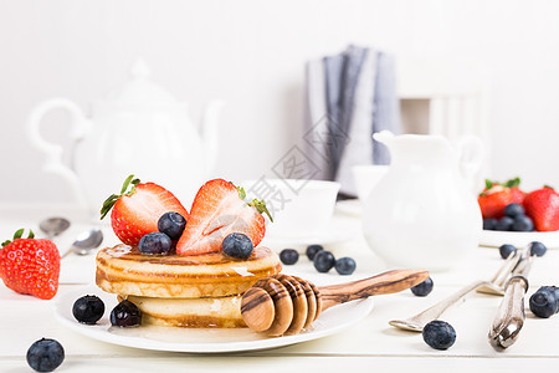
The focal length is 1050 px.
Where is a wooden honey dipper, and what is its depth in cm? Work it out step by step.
Position in the image: (311, 300)
Edge pixels: (241, 312), (427, 275)
Apparent size = √((427 − 241)² + (312 − 275)²) = 190 px
Physical size ≈ 9.7 cm
Depth = focal length × physical size / apparent size = 1050 × 9.7 / 190 = 53.6 cm
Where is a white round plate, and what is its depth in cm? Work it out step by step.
Position in the image: (199, 335)
Edge pixels: (55, 315), (360, 320)
Apparent size = √((360 − 55)² + (320 − 315)²) = 305 px
Physical size ≈ 15.9 cm
Depth = focal length × physical size / apparent size = 1050 × 15.9 / 305 = 54.7 cm
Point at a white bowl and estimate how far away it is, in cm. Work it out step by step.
Position in the image: (295, 204)
Edge pixels: (247, 197), (333, 211)
Apparent size = √((333 − 247)² + (211 − 197)²) = 87 px
Physical size ≈ 7.0 cm
Depth = focal length × physical size / apparent size = 1050 × 7.0 / 87 = 84.5 cm
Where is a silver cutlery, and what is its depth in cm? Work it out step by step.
Position in the image: (457, 296)
Edge pixels: (396, 327), (519, 257)
Apparent size = √((519 − 396)² + (327 − 257)²) = 142 px
Physical size ≈ 8.2 cm
Depth = focal length × physical size / apparent size = 1050 × 8.2 / 142 = 60.6 cm
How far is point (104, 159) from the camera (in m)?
1.03
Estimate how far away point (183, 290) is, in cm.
56.1
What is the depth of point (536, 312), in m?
0.61
